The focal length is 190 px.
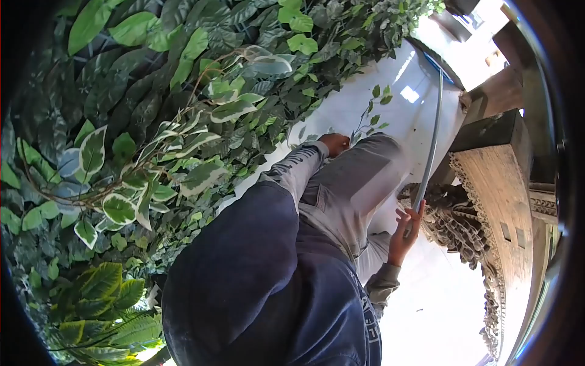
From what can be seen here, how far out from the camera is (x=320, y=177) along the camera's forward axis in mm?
436

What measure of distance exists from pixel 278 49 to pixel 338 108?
53.5 centimetres

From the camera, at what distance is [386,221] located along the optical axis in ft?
2.23

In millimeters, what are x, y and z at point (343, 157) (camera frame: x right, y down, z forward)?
(140, -71, 430)

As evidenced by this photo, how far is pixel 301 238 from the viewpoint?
1.119 feet

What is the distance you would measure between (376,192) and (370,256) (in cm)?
22.1

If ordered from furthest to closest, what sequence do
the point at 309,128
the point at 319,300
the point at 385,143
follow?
the point at 309,128 > the point at 385,143 > the point at 319,300

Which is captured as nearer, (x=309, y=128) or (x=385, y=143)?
(x=385, y=143)

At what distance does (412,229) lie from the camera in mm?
361

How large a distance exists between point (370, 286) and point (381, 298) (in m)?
0.04

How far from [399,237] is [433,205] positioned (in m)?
0.16

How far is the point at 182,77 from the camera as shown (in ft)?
0.71

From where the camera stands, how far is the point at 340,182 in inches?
16.09

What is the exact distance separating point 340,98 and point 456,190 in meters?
0.61

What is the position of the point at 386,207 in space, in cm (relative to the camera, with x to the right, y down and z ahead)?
(42.1, 8.2, 69.1)

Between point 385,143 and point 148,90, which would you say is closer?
point 148,90

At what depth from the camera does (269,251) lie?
0.476ft

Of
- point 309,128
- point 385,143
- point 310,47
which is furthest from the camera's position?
point 309,128

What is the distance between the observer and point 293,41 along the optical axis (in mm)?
292

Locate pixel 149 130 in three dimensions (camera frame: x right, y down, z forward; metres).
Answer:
(-0.216, -0.090, 0.231)

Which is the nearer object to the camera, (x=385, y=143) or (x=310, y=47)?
(x=310, y=47)

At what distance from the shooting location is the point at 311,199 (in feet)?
1.39

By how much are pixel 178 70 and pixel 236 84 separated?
5.38 inches
